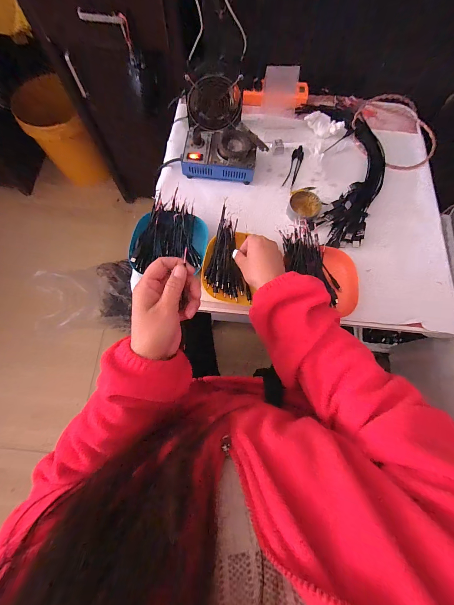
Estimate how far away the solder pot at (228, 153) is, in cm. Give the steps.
Edge pixels: (184, 145), (265, 145)
True size ≈ 16.9 cm
Apparent size = 265 - 184 = 81 px
Focal length ≈ 260 px
Depth = focal length · true size / apparent size = 260 · 16.9 / 81 = 54.2 cm
